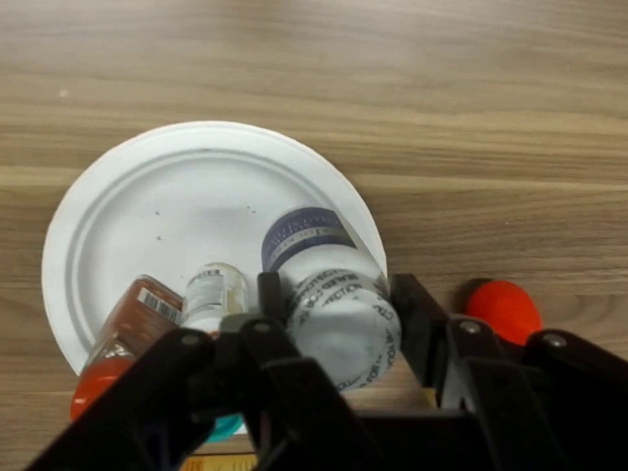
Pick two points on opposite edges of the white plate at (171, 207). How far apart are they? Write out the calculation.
Physical size ≈ 19.6 cm
Opposite edges: (42, 275), (343, 176)
Size in the image = √((343 − 42)² + (275 − 176)²) = 317 px
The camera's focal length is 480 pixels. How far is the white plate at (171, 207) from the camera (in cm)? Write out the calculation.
Distance from the camera = focal length × physical size / size in the image = 480 × 19.6 / 317 = 29.7 cm
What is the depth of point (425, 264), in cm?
32.8
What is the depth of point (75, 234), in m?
0.294
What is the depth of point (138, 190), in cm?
29.7
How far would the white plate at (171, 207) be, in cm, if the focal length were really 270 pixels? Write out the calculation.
Distance from the camera = focal length × physical size / size in the image = 270 × 19.6 / 317 = 16.7 cm
